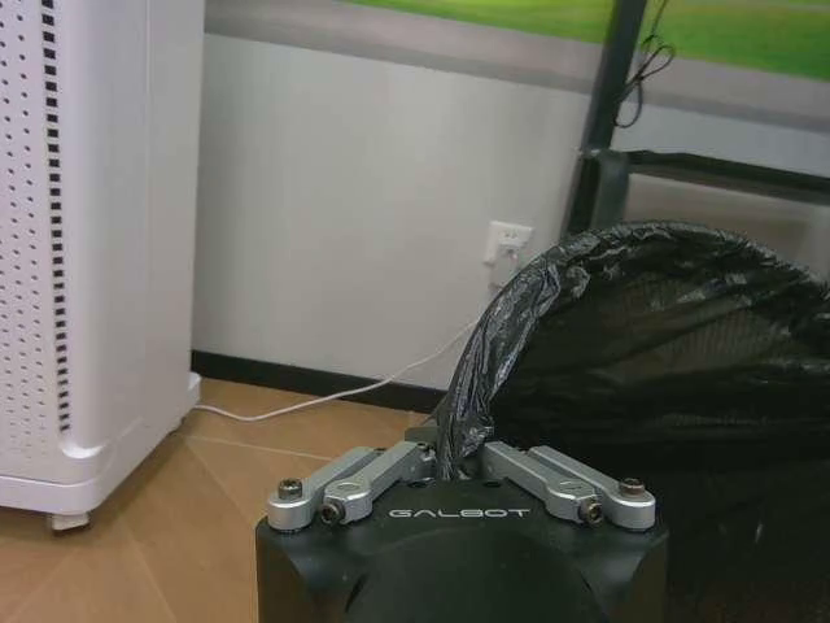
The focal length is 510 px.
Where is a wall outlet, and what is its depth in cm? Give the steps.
Pixel: (506, 234)
Edges: (486, 241), (523, 248)
Size in pixels = √((523 - 486)² + (248 - 241)²) = 38 px
Real size ≈ 7.3 cm
Distance from the camera = focal length × real size / size in pixels = 510 × 7.3 / 38 = 98.0 cm
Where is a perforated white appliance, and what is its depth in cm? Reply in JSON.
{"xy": [101, 74], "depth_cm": 50.3}
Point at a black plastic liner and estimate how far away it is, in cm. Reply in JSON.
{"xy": [658, 351], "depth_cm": 24.7}
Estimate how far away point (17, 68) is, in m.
0.470
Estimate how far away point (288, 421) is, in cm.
99.7
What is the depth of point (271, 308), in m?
1.077
